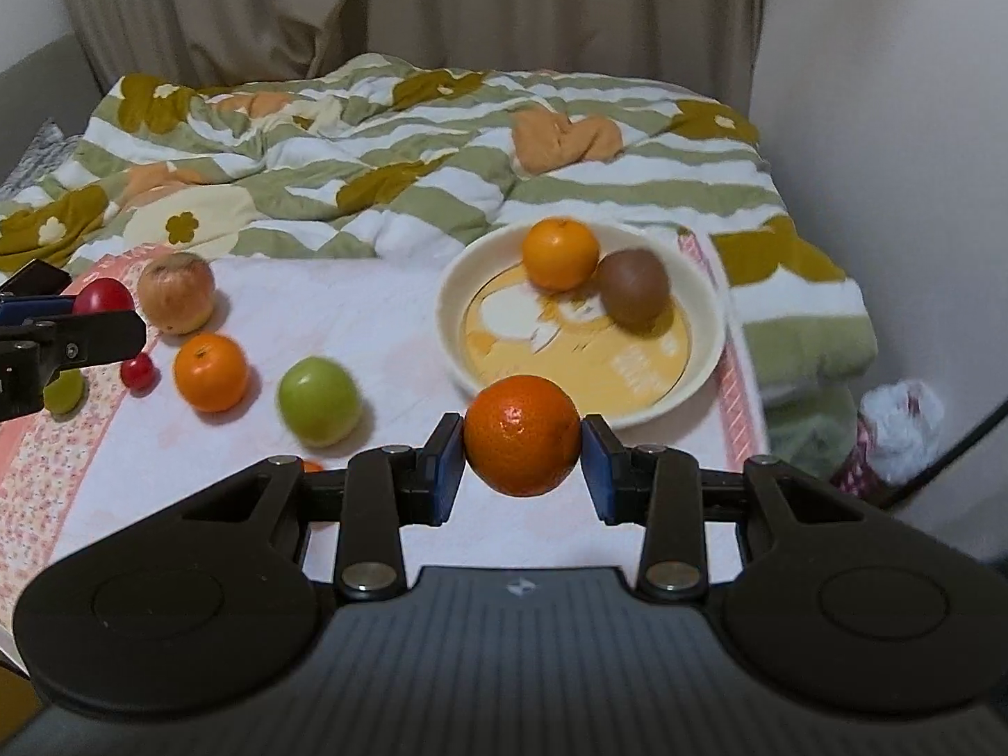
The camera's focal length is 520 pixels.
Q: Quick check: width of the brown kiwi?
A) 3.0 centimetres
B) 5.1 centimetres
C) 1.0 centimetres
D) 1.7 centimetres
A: B
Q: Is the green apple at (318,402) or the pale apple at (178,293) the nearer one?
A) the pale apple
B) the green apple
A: B
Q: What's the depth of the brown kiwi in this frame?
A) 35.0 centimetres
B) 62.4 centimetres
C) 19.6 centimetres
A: A
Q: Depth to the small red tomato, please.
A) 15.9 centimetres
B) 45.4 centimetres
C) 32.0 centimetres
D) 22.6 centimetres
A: C
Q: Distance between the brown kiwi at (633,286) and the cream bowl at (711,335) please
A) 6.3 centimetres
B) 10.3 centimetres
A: A
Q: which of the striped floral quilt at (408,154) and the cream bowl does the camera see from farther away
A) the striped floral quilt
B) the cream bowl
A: A
